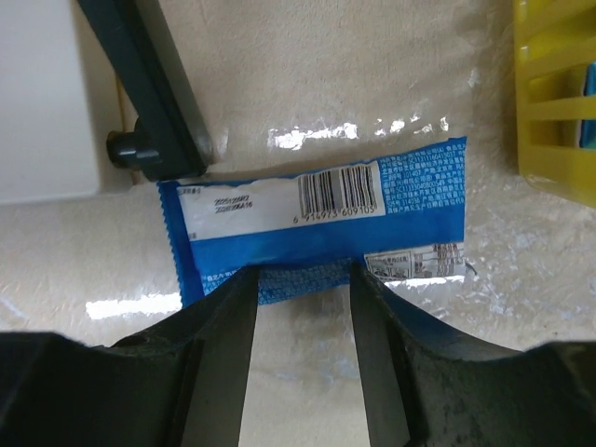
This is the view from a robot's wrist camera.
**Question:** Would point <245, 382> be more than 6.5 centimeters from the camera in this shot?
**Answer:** Yes.

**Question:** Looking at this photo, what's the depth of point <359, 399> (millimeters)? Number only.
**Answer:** 175

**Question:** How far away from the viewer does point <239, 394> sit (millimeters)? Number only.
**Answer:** 113

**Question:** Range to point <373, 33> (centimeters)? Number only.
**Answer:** 14.7

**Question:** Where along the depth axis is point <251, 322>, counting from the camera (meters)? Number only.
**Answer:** 0.135

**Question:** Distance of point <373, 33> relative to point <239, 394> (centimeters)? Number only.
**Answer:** 14.3

